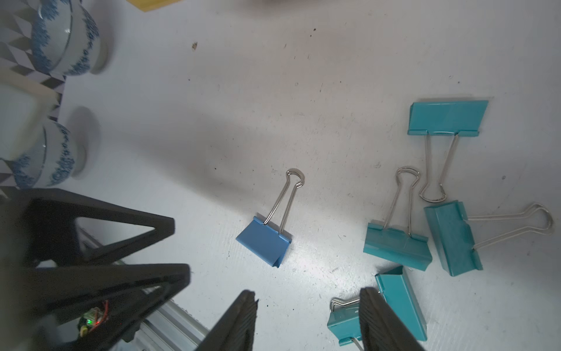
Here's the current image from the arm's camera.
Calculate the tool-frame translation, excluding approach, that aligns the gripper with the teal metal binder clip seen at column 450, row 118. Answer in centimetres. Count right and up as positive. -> (12.4, 5.9)
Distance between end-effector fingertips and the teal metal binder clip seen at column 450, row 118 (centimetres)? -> 16.9
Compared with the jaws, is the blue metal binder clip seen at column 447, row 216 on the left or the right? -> right
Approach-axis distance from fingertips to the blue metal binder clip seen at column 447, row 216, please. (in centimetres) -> 6.5
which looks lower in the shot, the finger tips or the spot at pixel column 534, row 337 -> the spot at pixel column 534, row 337
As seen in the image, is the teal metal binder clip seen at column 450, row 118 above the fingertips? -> yes
